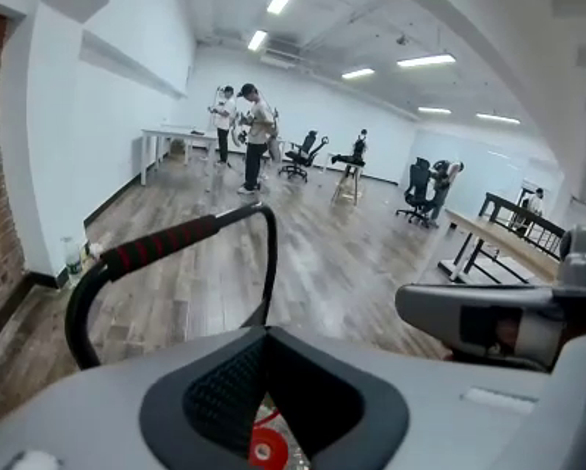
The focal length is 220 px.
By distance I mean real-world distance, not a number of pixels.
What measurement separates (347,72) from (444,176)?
3662 mm

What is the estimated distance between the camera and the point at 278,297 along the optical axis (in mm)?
1376

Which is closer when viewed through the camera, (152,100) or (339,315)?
(339,315)

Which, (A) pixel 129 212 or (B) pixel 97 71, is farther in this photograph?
(A) pixel 129 212

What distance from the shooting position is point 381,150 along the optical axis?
6214 mm

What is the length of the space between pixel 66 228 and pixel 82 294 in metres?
1.255

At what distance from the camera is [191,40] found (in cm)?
351.0

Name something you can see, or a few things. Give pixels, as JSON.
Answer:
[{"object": "red cap", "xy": [268, 450]}]

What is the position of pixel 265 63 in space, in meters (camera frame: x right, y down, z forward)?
(-0.595, -4.360, 4.670)

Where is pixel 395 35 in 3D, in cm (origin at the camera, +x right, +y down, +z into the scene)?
(205.5, -362.4, 308.4)

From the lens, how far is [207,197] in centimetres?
253.3

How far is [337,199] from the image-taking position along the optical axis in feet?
12.921

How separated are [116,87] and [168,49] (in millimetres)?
1600

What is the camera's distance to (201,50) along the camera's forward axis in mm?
4119

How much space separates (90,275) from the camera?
7.03 inches

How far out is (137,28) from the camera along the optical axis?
122.9 centimetres

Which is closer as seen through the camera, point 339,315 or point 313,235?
point 339,315

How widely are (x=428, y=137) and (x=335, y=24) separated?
4150 mm
